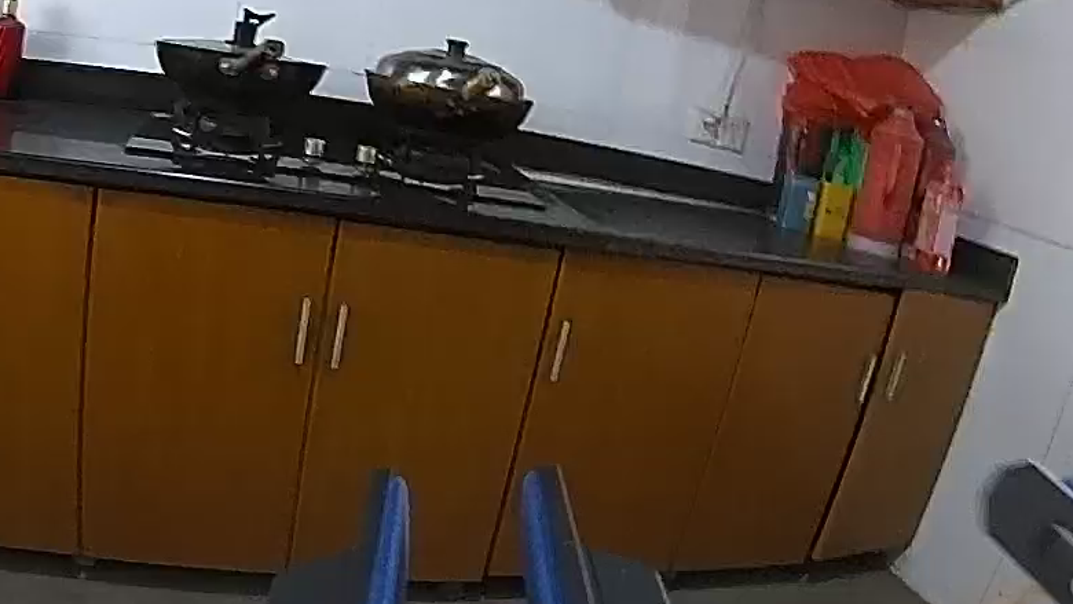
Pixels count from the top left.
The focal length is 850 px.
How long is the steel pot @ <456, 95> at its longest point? 0.280 m
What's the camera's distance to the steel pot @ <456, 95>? 1.466 m
